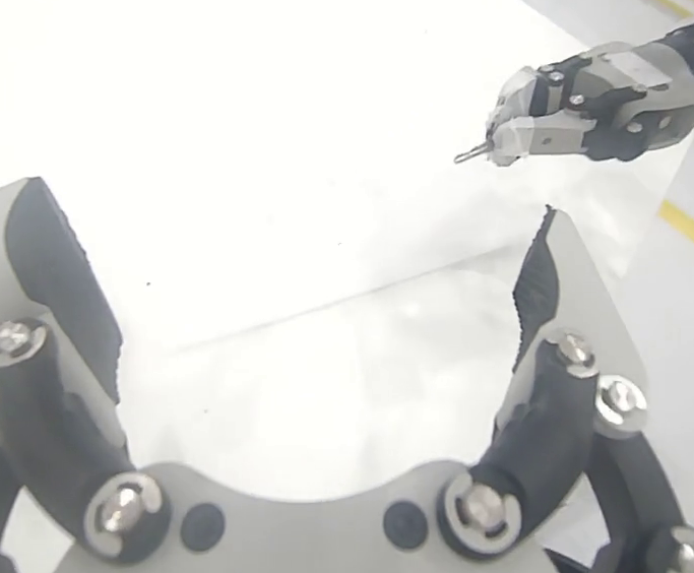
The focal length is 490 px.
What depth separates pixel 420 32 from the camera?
0.55 meters

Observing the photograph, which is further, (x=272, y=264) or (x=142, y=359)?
(x=272, y=264)

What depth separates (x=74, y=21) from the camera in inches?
16.12

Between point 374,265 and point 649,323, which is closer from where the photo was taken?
point 374,265

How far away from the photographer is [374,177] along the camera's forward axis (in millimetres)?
418

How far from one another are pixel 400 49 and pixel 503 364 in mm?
357

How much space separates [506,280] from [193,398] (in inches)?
10.08

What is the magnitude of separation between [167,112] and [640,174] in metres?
0.50

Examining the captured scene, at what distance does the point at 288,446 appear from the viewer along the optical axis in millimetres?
305

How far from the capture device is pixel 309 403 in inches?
12.58

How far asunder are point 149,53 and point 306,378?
330 mm

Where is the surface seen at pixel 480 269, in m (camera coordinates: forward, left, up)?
(0.404, -0.108, 0.014)

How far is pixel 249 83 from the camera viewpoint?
0.43 m

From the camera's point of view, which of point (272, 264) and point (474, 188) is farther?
point (474, 188)

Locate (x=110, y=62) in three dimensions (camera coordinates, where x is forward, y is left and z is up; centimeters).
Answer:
(39.9, 21.5, 20.0)

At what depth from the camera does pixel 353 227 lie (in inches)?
15.24

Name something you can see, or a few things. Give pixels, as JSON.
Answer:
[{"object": "key", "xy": [468, 154]}]

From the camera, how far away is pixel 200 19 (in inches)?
17.95
